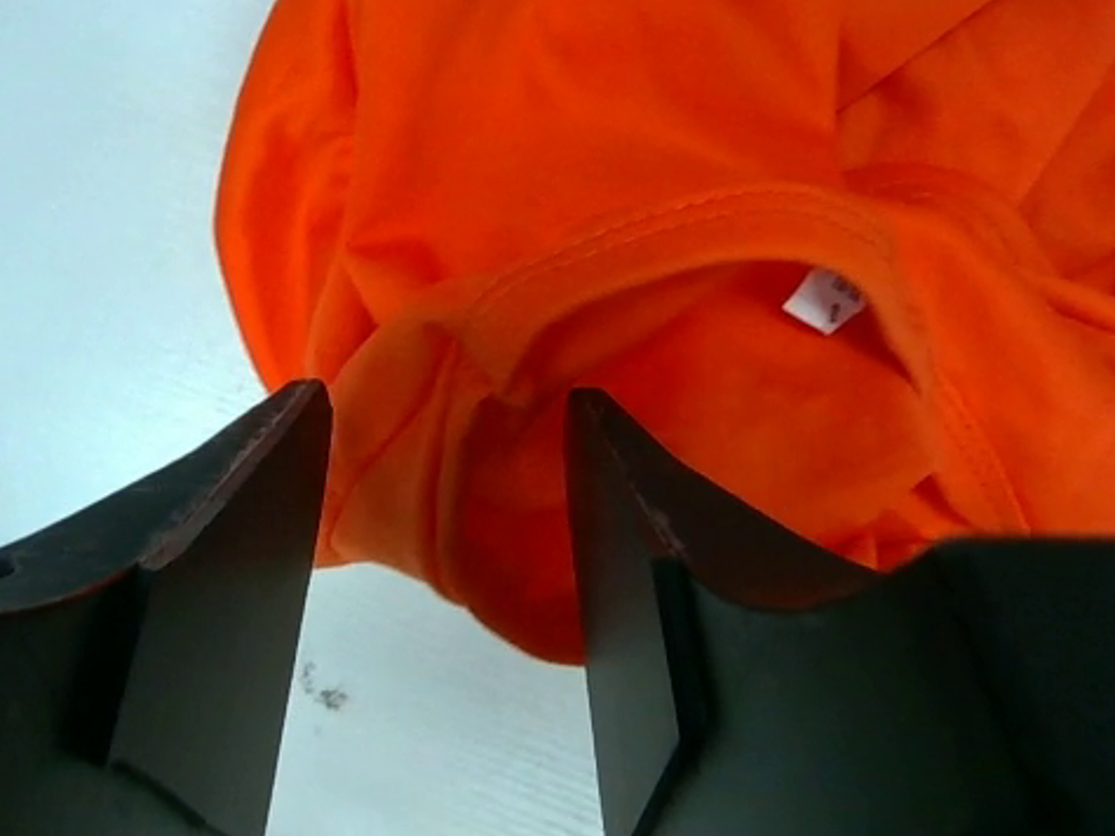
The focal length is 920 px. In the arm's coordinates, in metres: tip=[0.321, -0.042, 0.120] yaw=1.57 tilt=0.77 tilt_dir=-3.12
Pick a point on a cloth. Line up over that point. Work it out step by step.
Cloth: at (679, 15)
Spot straight below the gripper: (441, 399)
Offset right in the image ≈ 0.047 m
Offset up in the image ≈ 0.071 m
Image right, in the arm's axes = (cos(yaw), sin(yaw)) = (cos(1.57), sin(1.57)) = (0.001, 1.000)
Image up, in the arm's axes = (-sin(yaw), cos(yaw)) = (-1.000, 0.001)
Move = offset right × image right + offset up × image up = 0.047 × (0.001, 1.000) + 0.071 × (-1.000, 0.001) = (-0.071, 0.047) m
New position = tip + move = (0.321, -0.042) + (-0.071, 0.047) = (0.250, 0.005) m
Distance to move = √((-0.071)² + 0.047²) = 0.085 m
Lined up to begin with (within 0.02 m)? 0.085 ≥ 0.02, so no
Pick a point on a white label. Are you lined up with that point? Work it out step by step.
White label: at (825, 301)
Spot straight below the gripper: (441, 399)
Offset right in the image ≈ 0.068 m
Offset up in the image ≈ 0.014 m
Image right, in the arm's axes = (cos(yaw), sin(yaw)) = (cos(1.57), sin(1.57)) = (0.001, 1.000)
Image up, in the arm's axes = (-sin(yaw), cos(yaw)) = (-1.000, 0.001)
Move = offset right × image right + offset up × image up = 0.068 × (0.001, 1.000) + 0.014 × (-1.000, 0.001) = (-0.014, 0.068) m
New position = tip + move = (0.321, -0.042) + (-0.014, 0.068) = (0.307, 0.026) m
Distance to move = √((-0.014)² + 0.068²) = 0.069 m
Lined up (within 0.02 m)? 0.069 ≥ 0.02, so no
